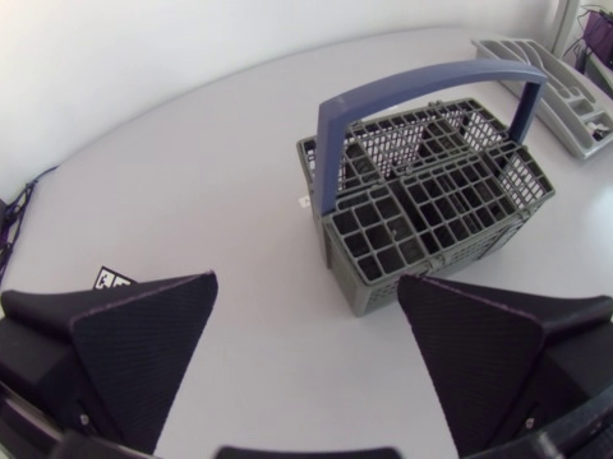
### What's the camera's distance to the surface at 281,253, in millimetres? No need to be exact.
334 mm

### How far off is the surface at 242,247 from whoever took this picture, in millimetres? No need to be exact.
343 mm

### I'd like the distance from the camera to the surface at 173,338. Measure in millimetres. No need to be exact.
74 mm

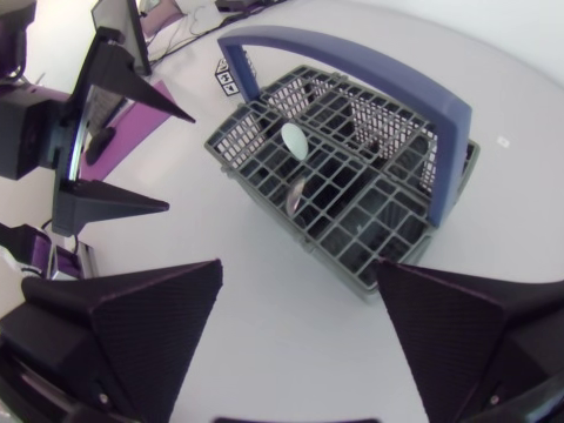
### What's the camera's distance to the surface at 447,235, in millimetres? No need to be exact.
255 mm

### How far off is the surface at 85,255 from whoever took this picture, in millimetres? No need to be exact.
402 mm

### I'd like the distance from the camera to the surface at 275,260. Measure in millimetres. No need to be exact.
313 mm

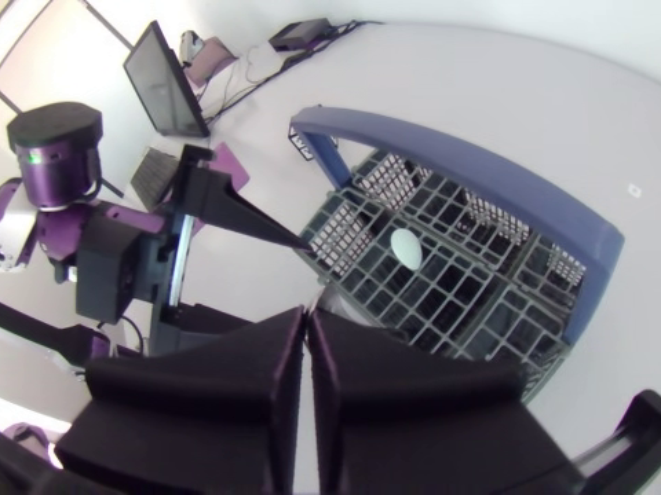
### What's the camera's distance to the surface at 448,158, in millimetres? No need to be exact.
112 mm

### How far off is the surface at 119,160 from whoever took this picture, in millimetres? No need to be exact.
2197 mm

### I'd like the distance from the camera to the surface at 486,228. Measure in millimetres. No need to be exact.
193 mm

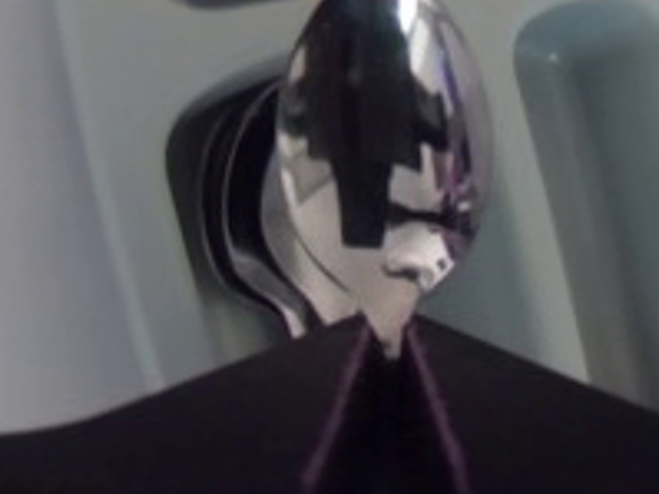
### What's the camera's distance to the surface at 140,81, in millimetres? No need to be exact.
116 mm

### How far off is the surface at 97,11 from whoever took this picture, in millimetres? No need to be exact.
114 mm

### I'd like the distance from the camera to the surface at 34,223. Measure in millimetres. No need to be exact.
140 mm

